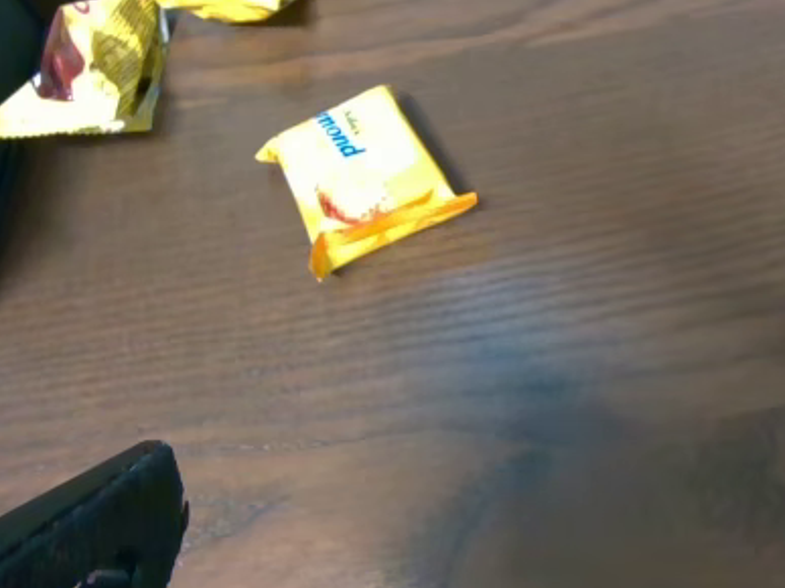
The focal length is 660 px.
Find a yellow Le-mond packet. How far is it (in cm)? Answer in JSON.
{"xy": [366, 181], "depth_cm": 22.9}
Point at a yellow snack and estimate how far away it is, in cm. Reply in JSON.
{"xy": [92, 92], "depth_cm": 26.0}
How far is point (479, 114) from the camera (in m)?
0.275
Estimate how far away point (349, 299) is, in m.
0.232
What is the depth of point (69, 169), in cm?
28.0
